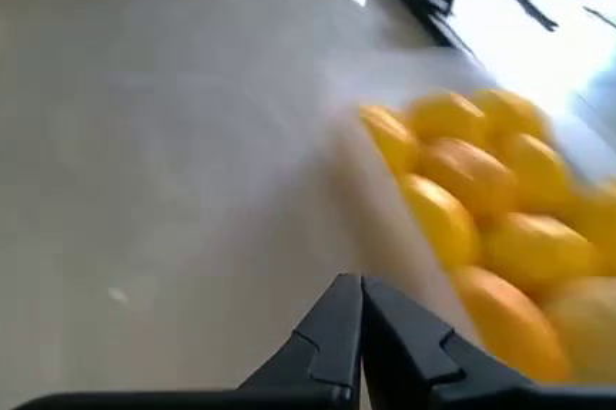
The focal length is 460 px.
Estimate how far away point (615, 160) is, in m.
0.31
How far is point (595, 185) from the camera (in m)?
0.31
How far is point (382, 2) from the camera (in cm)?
56.3
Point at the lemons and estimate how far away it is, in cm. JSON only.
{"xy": [528, 242], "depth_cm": 26.1}
